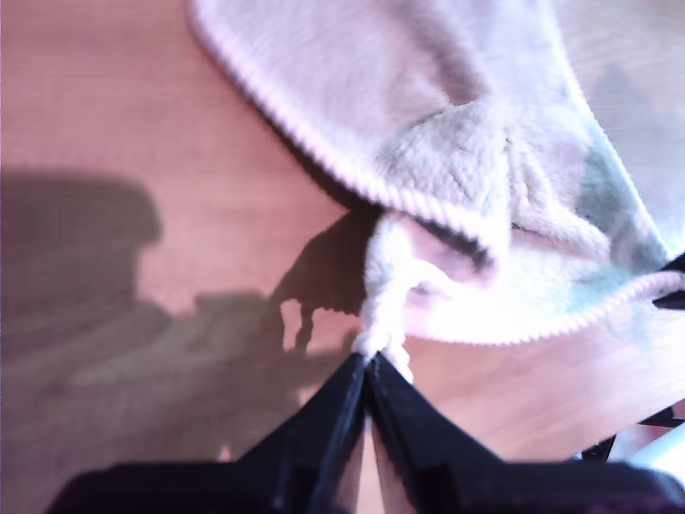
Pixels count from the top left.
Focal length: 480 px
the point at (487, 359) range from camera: 26.1 cm
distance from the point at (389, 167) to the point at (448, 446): 17.2 cm
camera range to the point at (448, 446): 8.3 cm
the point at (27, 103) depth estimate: 17.4 cm
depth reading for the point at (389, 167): 23.7 cm
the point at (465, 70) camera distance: 28.0 cm
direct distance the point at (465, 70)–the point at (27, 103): 21.7 cm
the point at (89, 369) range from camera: 16.9 cm
